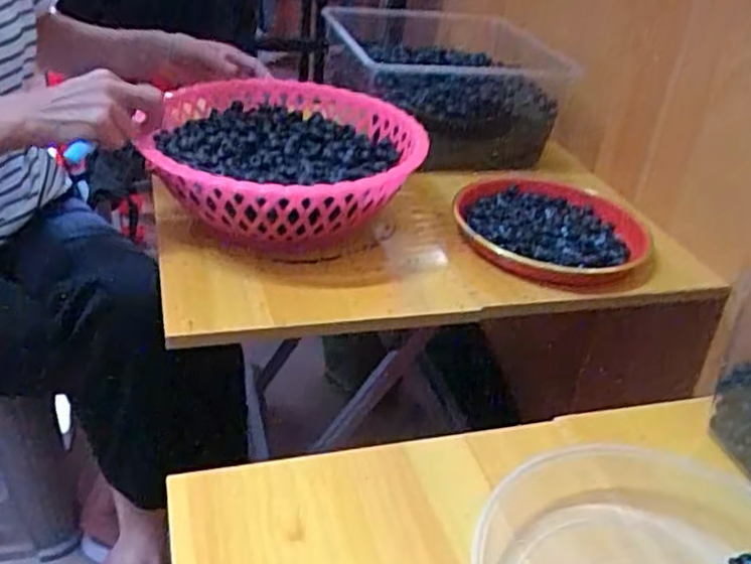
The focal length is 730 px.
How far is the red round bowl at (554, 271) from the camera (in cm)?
83.6
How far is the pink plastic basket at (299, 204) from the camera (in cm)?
79.5
